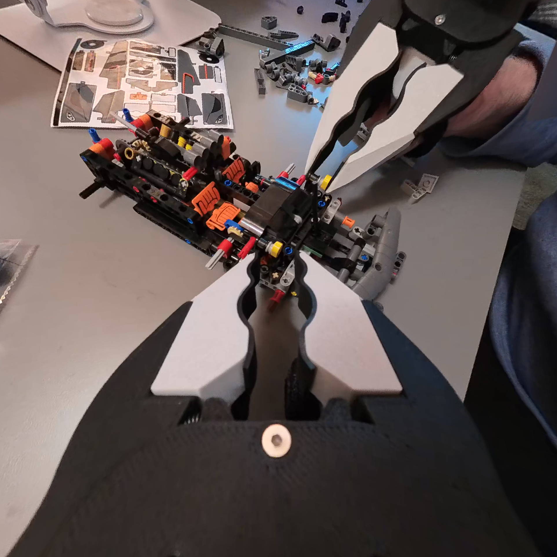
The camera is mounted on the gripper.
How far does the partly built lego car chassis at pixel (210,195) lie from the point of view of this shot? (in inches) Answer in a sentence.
The depth is 6.6 inches.

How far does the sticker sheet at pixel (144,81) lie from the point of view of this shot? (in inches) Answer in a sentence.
The depth is 9.8 inches.

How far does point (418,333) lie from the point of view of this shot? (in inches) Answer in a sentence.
The depth is 7.0 inches.

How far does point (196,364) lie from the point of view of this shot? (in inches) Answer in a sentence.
The depth is 2.7 inches.

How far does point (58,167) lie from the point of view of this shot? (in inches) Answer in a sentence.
The depth is 7.6 inches.

